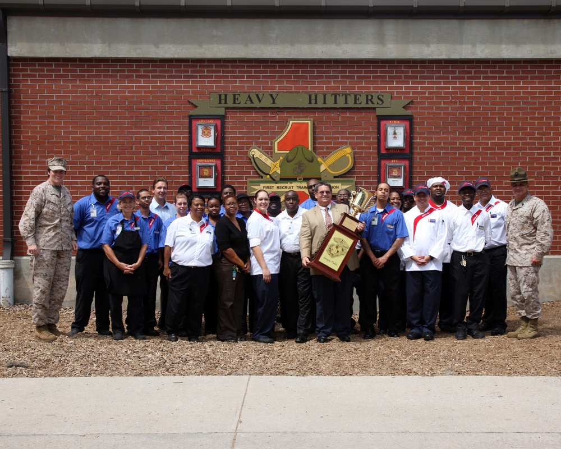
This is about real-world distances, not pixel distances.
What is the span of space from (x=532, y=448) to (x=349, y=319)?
3.80 m

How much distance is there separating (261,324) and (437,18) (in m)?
6.03

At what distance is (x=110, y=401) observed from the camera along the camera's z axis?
5504 mm

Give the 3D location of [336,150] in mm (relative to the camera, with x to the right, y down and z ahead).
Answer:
(941, -1231, 10617)

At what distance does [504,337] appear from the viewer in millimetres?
8258

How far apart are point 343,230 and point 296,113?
351 cm

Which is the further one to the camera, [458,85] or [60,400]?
[458,85]

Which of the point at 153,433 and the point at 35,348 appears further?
the point at 35,348

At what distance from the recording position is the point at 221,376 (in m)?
6.29

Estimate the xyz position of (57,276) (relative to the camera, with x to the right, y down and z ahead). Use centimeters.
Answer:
(-275, 64, 786)

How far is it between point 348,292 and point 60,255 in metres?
3.61

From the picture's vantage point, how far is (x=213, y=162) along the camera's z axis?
34.6 ft

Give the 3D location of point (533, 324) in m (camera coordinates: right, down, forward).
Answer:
(3.21, 1.27, 8.05)

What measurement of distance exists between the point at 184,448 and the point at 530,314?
5.19 meters

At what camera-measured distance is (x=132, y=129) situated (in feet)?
34.7

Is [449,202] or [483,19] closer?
[449,202]

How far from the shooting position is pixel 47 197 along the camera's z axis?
7.75m

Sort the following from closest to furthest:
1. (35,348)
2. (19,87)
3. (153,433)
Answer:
(153,433)
(35,348)
(19,87)

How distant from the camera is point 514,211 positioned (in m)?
8.11

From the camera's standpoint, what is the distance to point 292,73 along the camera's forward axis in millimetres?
10609

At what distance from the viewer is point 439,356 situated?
7.10m

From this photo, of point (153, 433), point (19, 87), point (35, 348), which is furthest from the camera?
point (19, 87)

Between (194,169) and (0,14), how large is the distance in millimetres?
3978
